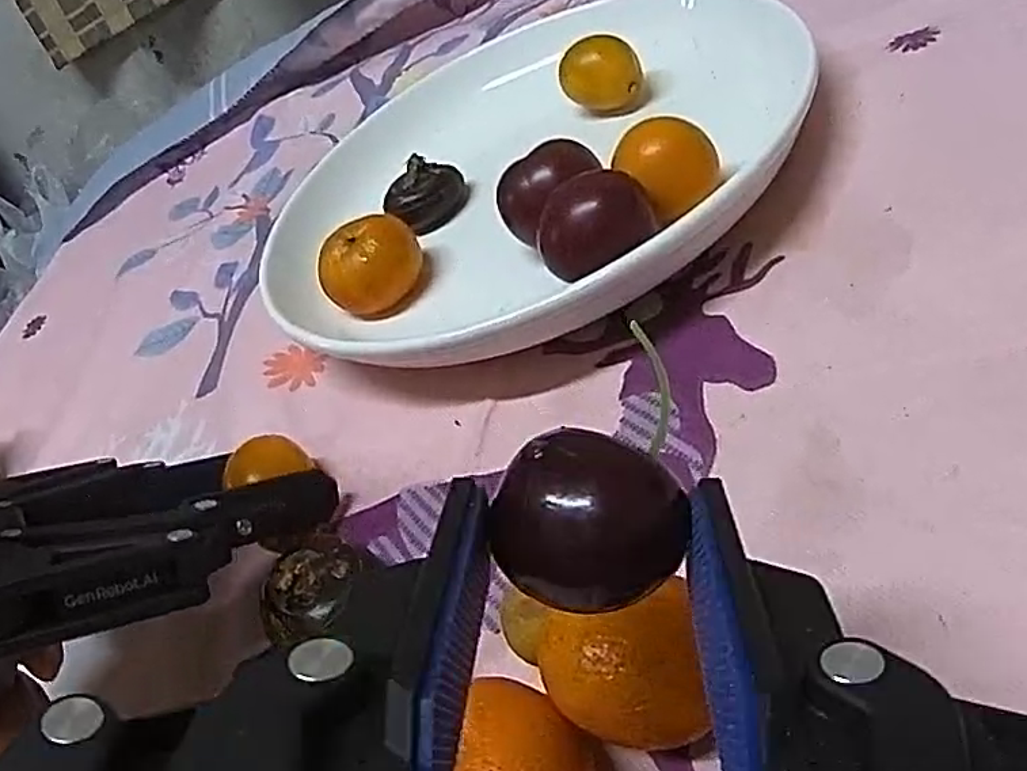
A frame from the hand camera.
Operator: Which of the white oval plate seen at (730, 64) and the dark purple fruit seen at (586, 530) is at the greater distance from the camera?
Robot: white oval plate
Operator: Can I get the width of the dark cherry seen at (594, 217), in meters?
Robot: 0.039
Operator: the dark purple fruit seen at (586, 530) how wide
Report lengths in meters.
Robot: 0.029
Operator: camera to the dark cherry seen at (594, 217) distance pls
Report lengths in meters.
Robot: 0.260
